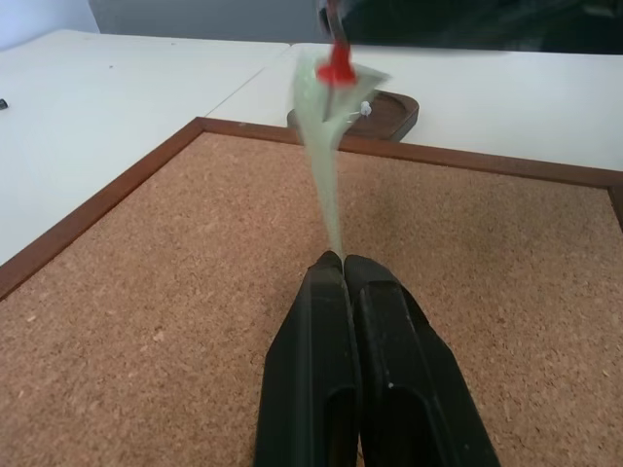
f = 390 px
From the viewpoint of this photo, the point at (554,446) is eleven centimetres away.
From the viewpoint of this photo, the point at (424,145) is twenty-five centimetres away.
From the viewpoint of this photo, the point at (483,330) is fourteen centimetres away.
